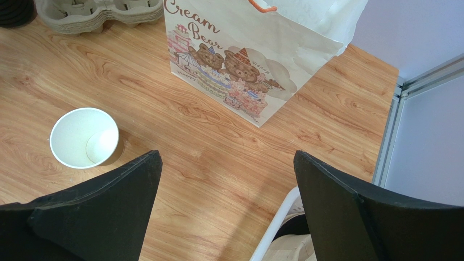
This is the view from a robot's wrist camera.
Query: If this image were split down the middle into two tiles, which tile would lack the cup, right or left?
Result: right
Query: If the camera panned right, would the cup's distance from the centre of the view grow?
Result: yes
